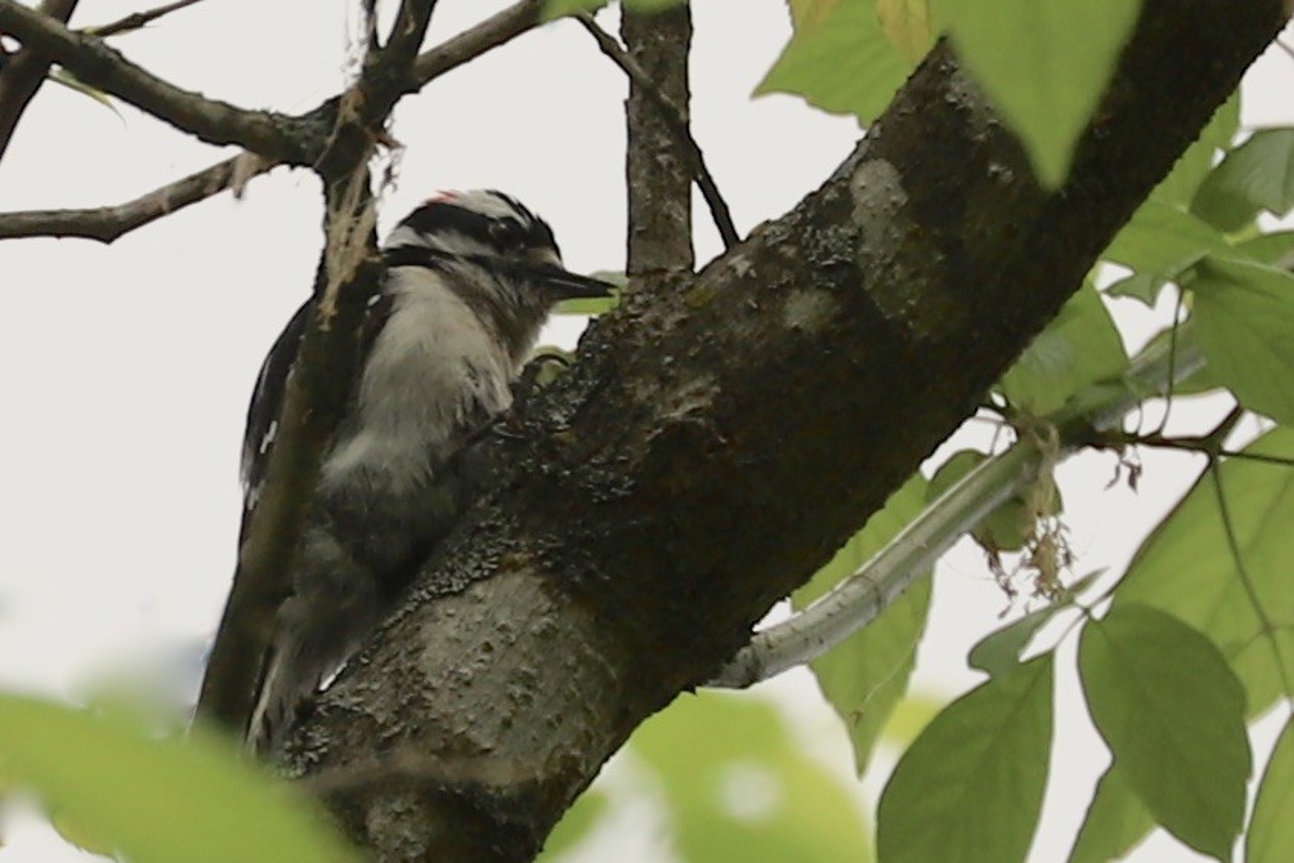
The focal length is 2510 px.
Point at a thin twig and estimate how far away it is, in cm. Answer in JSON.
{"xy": [946, 524], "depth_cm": 58.6}
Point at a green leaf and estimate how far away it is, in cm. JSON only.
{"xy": [881, 641], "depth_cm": 60.0}
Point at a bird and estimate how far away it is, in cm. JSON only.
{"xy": [401, 429], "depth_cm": 69.5}
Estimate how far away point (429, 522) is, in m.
0.660
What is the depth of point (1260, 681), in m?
0.594
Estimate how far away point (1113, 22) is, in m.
0.303
